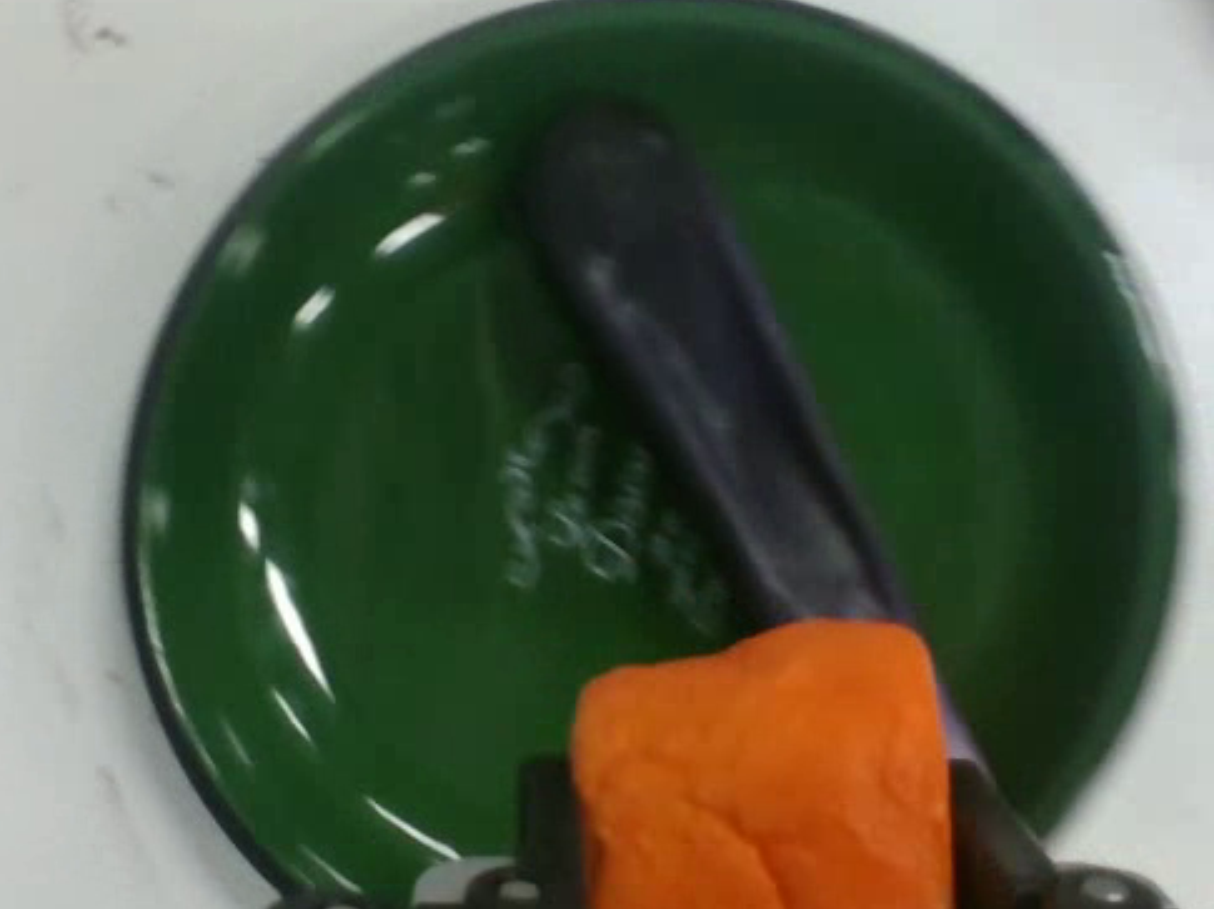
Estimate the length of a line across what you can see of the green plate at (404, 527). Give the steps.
Actual size: about 22.6 cm
Edges: (128, 488), (1160, 371)
Size in pixels = sqrt((1160 - 128)^2 + (488 - 371)^2) = 1039 px
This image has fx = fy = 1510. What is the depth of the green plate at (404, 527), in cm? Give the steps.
Distance from the camera = focal length * actual size / size in pixels = 1510 * 22.6 / 1039 = 32.8 cm
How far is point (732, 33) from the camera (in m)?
0.341
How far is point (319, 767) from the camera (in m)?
0.349
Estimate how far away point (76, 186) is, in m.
0.390
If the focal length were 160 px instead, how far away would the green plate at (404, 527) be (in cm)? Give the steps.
Distance from the camera = focal length * actual size / size in pixels = 160 * 22.6 / 1039 = 3.5 cm
